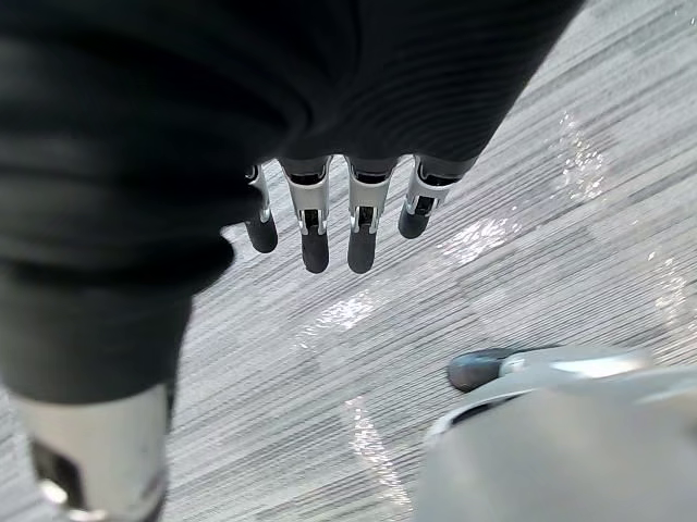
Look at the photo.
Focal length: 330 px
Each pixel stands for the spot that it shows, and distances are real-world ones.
Input: Pixel (543, 395) is how far from pixel (642, 299)?
Output: 39.0 centimetres.
Input: So which is further, pixel (333, 307) or pixel (543, 395)?
Output: Pixel (333, 307).
Input: How long would a straight line from pixel (542, 86) to pixel (667, 82) be?
Output: 16.6 centimetres.
Input: How far is pixel (642, 299) from where the picture was taken?
Output: 45.4 centimetres.
